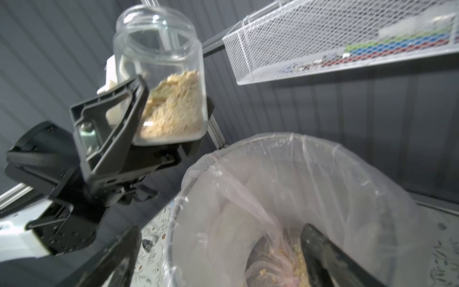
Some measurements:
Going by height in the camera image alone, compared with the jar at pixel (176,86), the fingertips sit lower.
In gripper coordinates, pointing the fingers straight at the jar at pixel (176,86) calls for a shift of 39 millimetres left and 67 millimetres up.
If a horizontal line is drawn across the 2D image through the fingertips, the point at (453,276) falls below it.
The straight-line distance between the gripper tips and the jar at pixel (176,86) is 106 millimetres.
